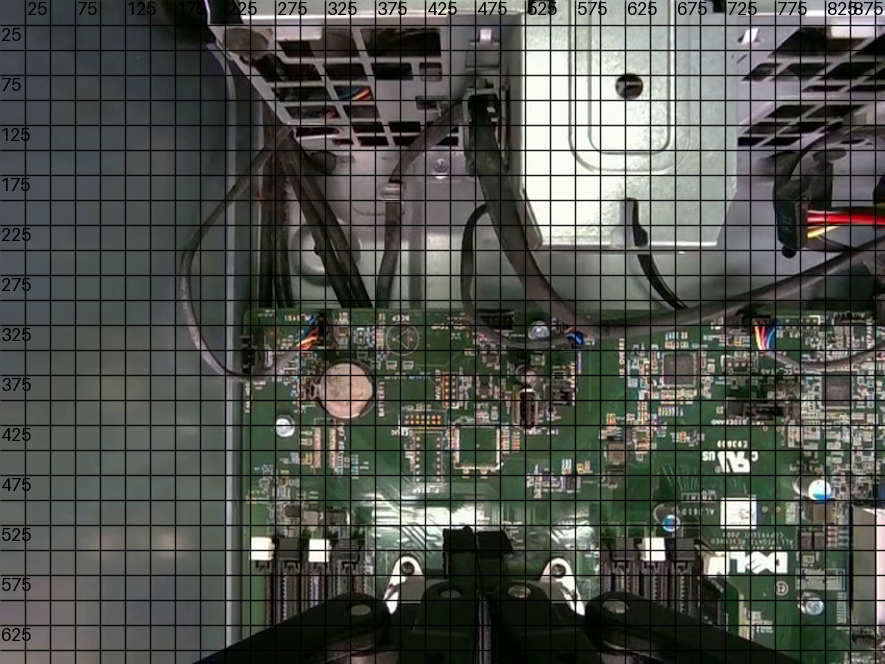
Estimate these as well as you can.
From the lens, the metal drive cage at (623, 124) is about 5 inches away.
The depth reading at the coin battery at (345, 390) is 8 inches.
